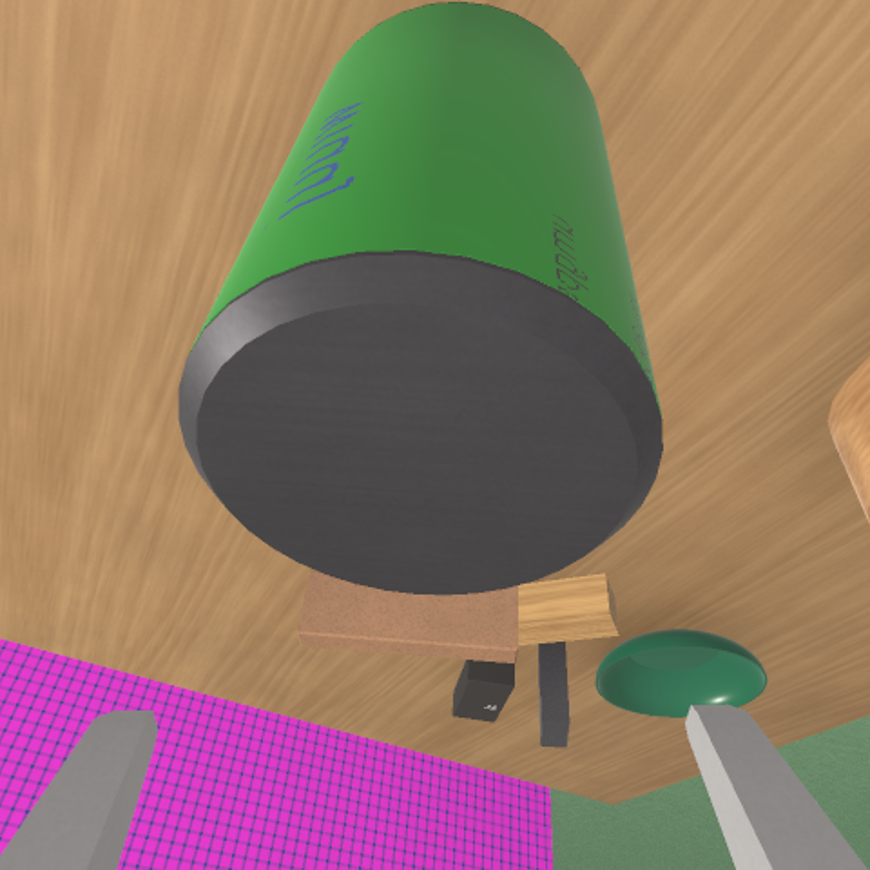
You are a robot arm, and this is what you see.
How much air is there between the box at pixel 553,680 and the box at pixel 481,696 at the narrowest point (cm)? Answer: 1.6
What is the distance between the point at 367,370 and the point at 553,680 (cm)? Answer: 28.0
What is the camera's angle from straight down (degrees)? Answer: 47
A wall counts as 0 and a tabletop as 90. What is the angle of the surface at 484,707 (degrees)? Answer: 90
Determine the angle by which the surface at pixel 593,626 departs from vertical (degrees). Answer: 90
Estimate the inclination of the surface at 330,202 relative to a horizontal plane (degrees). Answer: 90
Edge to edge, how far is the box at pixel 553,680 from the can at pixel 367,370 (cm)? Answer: 20.8
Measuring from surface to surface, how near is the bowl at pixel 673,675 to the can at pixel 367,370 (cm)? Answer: 20.4
